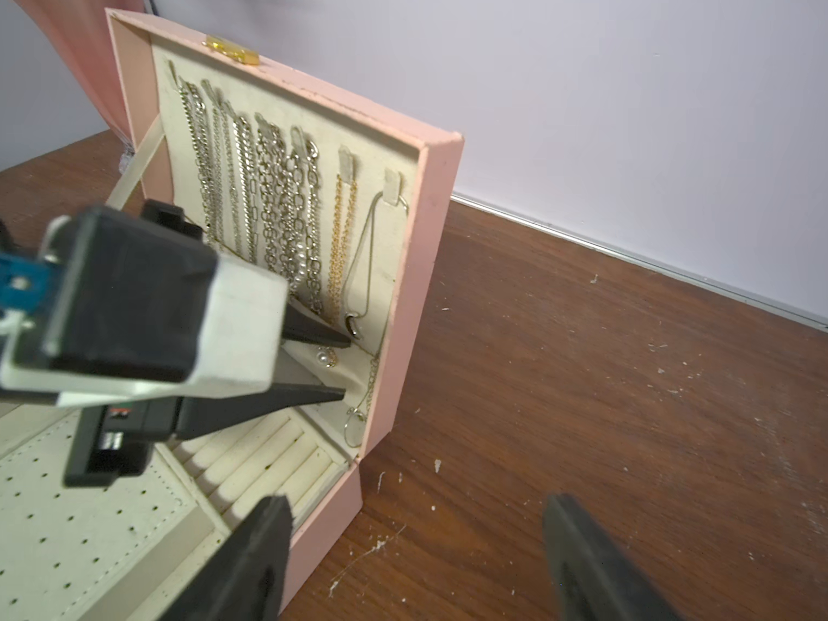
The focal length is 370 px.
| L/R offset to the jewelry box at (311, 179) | left: 50 millimeters |
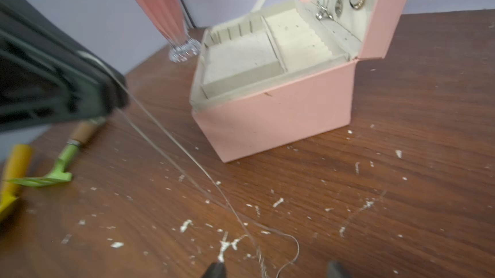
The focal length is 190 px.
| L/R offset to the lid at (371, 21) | right: 90 millimeters |
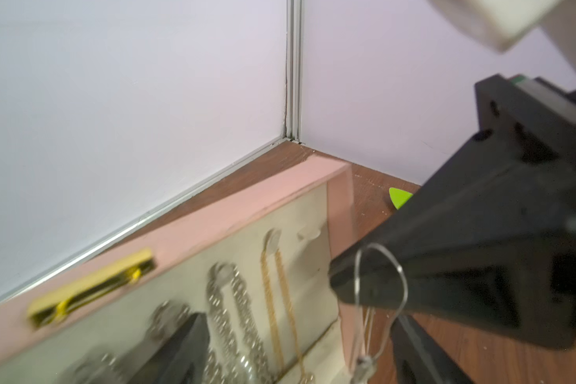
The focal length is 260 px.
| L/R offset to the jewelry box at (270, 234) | left: 13 millimeters |
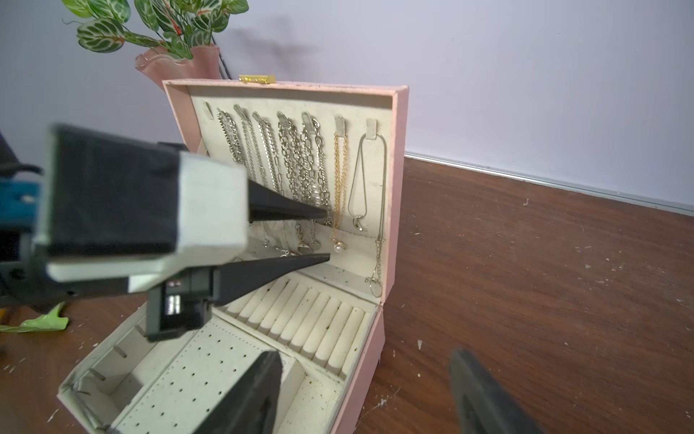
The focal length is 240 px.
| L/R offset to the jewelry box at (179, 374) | left: 158 millimeters |
